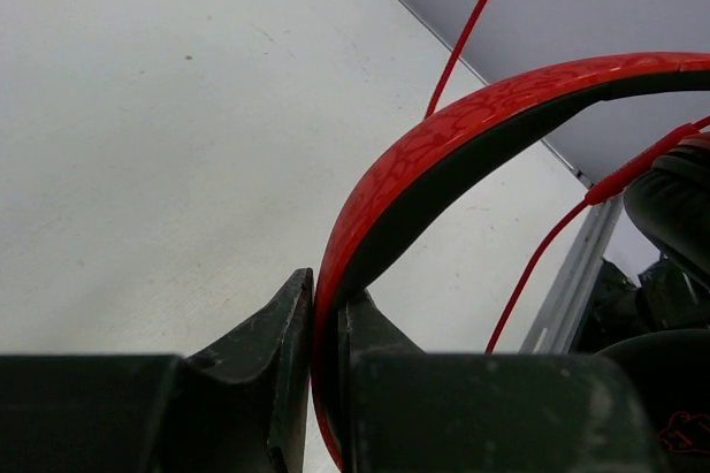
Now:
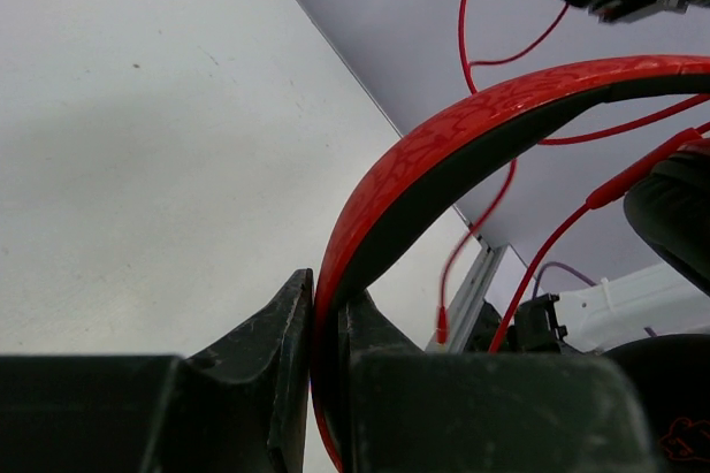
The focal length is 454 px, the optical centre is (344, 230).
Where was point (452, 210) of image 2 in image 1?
[555, 159]
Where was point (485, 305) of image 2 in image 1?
[604, 265]
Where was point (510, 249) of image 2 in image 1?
hidden
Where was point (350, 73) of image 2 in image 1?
[419, 22]
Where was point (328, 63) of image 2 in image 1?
[393, 17]
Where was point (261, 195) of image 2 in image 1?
[331, 172]
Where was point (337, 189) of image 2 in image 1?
hidden
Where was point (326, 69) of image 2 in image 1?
[391, 24]
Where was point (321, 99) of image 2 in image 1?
[389, 58]
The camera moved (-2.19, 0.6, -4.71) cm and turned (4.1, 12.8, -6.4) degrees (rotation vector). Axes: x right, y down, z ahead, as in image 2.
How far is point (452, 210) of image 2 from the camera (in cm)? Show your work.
Match in image 1: (555, 159)
Lens distortion: small
Corrected for the turn = (555, 159) rotated by (-4.1, -12.8, 6.4) degrees = (445, 213)
Disparity in x = 445 - 452 = -7 px, too small to triangulate
Depth ≈ 81.3 cm
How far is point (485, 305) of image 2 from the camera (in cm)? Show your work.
Match in image 1: (604, 265)
Lens distortion: small
Corrected for the turn = (604, 265) rotated by (-4.1, -12.8, 6.4) degrees = (478, 314)
Disparity in y = 314 - 305 = 9 px, too small to triangulate
Depth ≈ 72.7 cm
